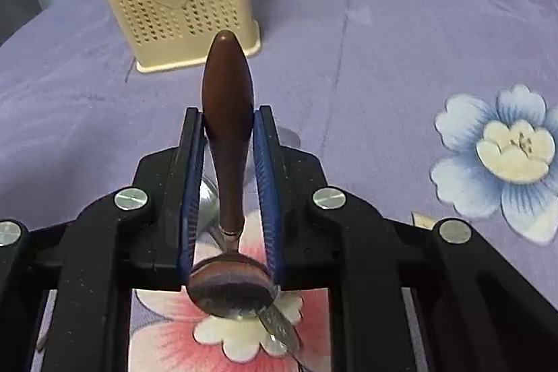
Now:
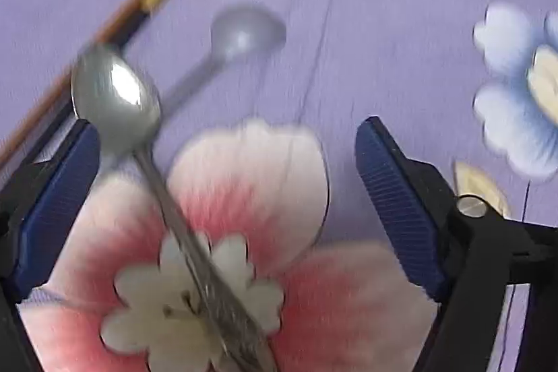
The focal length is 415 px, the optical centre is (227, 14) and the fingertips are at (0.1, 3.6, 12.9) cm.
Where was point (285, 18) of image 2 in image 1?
[299, 131]
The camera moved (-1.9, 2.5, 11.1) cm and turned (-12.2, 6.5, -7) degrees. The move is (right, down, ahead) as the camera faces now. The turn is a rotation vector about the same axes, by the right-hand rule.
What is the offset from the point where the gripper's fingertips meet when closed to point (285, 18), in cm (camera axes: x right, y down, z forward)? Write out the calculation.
In image 1: (299, 131)
Lens distortion: small
With the camera's turn undone = (299, 131) rotated by (12.2, -6.5, 7) degrees = (241, 44)
Parallax in x = 241 - 285 = -44 px
Pixels from centre = 241 - 227 = 14 px
Depth = (focal length × move right - pixels from centre × move ahead) / parallax = (415 × (-1.9) - 14 × 11.1) / (-44) = (-788.5 - 155.4) / (-44) = -943.9 / (-44) = 21.5 cm
Right of the camera = (x - centre x) × depth / focal length = (285 - 227) × 21.5 / 415 = 3.0 cm
Down from the camera = (y - centre y) × depth / focal length = (18 - 14) × 21.5 / 415 = 0.2 cm
Offset = (right, down, depth) - fingertips = (3.0, 0.2, 21.5) - (0.1, 3.6, 12.9) = (2.9, -3.4, 8.6) cm
Would the fingertips close on that exact spot? no
